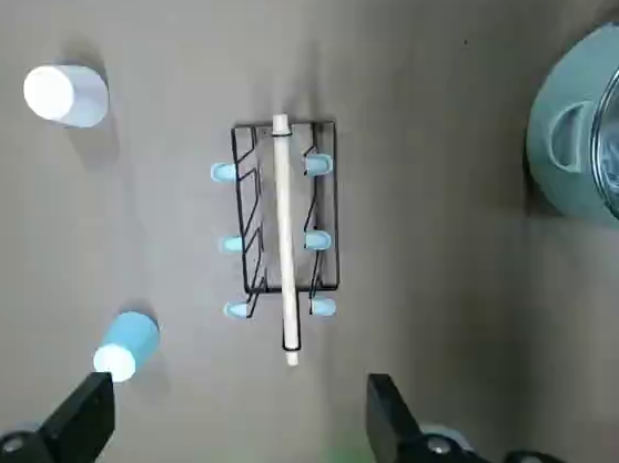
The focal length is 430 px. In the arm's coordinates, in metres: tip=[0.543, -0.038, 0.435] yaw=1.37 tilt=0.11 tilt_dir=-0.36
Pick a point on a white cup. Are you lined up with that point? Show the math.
White cup: at (68, 95)
Going straight down, the gripper lands at: (270, 202)
Error right in the image ~ -0.222 m
Error up in the image ~ 0.132 m
Image right, in the arm's axes = (cos(yaw), sin(yaw)) = (cos(1.37), sin(1.37)) = (0.199, 0.980)
Image up, in the arm's axes = (-sin(yaw), cos(yaw)) = (-0.980, 0.199)
Move = error right * image right + error up * image up = -0.222 * (0.199, 0.980) + 0.132 * (-0.980, 0.199) = (-0.174, -0.191) m
Goal = tip + move = (0.543, -0.038) + (-0.174, -0.191) = (0.369, -0.229) m
Distance to move = sqrt((-0.174)**2 + (-0.191)**2) = 0.258 m
Lined up (within 0.02 m)? 0.258 >= 0.02, so no
